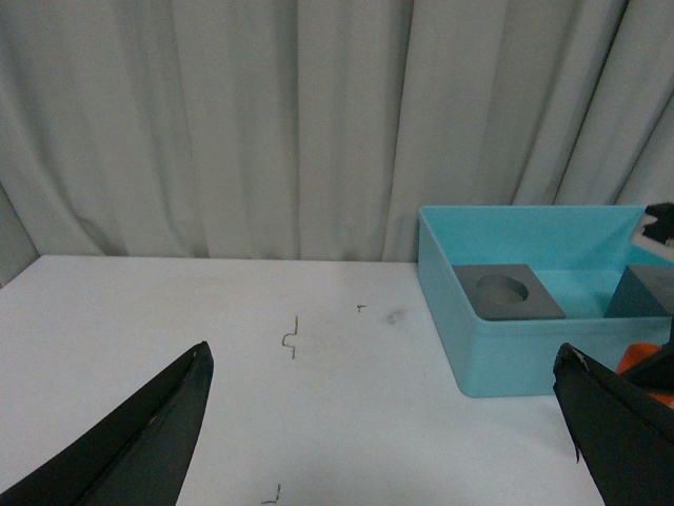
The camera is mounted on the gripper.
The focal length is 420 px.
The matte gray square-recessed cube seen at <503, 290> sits 14.7 in from the gripper's fingertips.
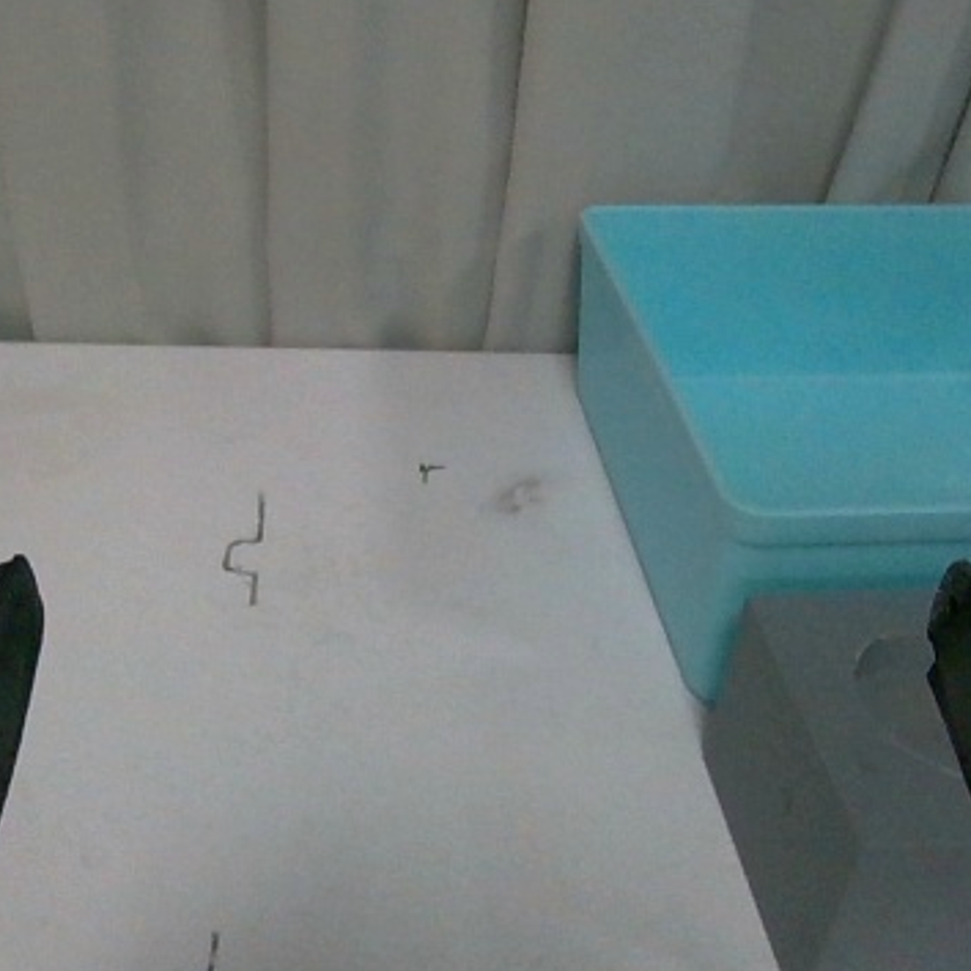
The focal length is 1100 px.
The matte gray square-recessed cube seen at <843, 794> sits 9.3 in from the gripper's fingertips.
